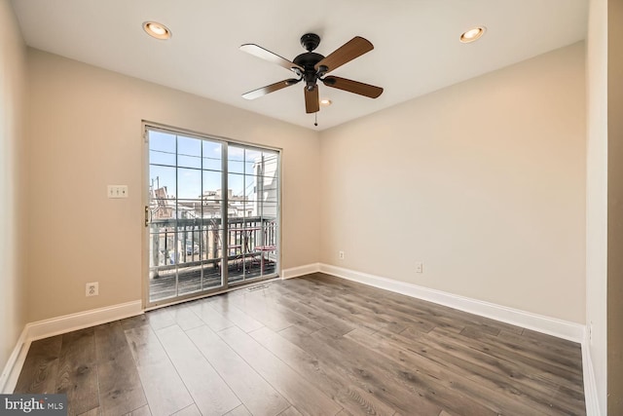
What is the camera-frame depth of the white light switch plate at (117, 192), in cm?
251.7
